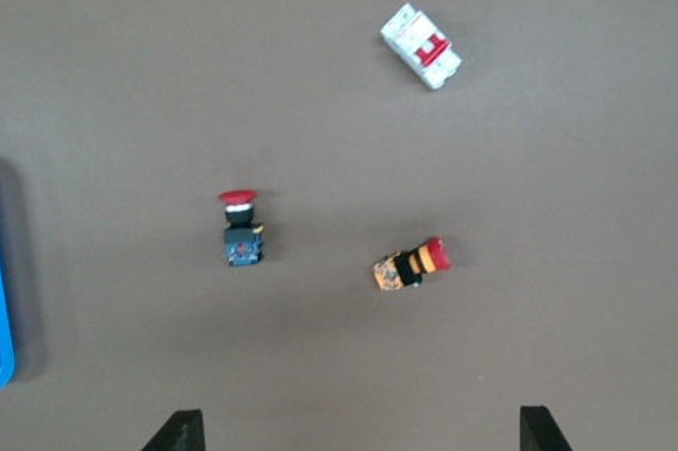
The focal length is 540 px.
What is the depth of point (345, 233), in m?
0.587
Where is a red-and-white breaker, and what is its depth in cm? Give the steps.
Location: (421, 43)
Edge pixels: (393, 15), (450, 76)
Size in the image = sqrt((450 - 393)^2 + (76 - 15)^2) = 83 px
Real size ≈ 7.9 cm
Depth = focal length * real size / size in the image = 540 * 7.9 / 83 = 51.4 cm
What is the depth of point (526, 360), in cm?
60.4
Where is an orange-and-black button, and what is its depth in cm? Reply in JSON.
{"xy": [413, 267], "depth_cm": 56.4}
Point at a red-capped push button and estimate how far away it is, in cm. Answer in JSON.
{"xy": [241, 230], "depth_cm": 55.9}
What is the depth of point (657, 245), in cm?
58.0
